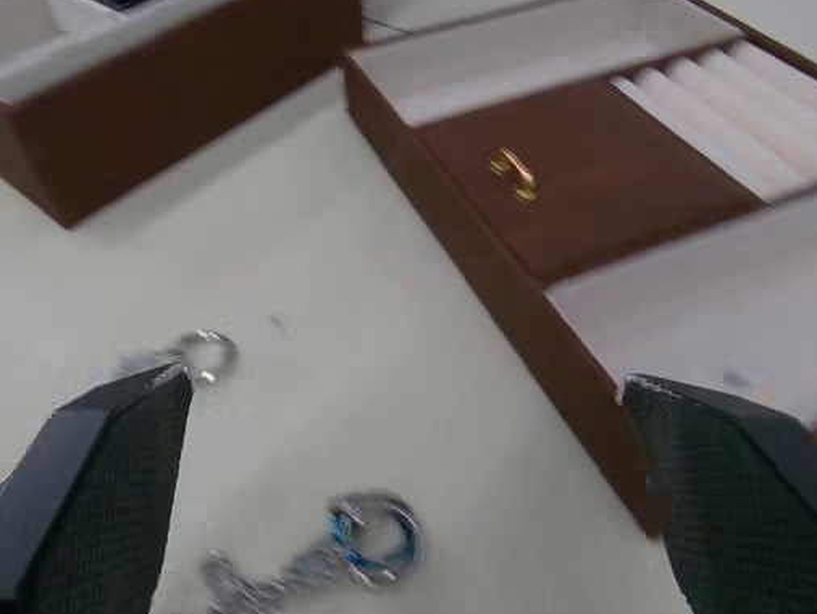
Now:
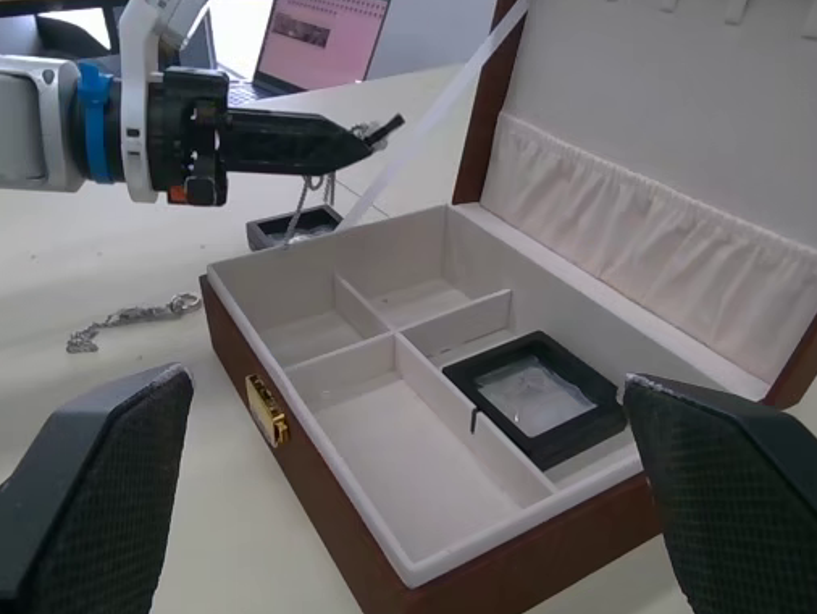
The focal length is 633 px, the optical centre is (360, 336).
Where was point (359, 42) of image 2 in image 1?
out of view
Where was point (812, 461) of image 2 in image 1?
on the gripper
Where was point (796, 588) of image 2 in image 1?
on the gripper
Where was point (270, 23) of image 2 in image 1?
out of view
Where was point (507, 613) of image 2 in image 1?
[163, 153]
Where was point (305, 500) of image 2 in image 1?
out of view
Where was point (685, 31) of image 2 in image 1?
out of view
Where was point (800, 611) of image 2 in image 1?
on the gripper
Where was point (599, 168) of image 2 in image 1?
out of view
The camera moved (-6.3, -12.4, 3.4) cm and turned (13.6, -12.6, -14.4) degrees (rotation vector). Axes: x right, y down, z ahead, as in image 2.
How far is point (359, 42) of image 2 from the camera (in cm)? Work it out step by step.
Match in image 1: out of view, so can't triangulate
Depth by eye ≈ 108.4 cm
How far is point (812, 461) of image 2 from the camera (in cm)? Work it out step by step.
Match in image 1: it moves with the camera, so can't triangulate
Depth by eye ≈ 6.8 cm
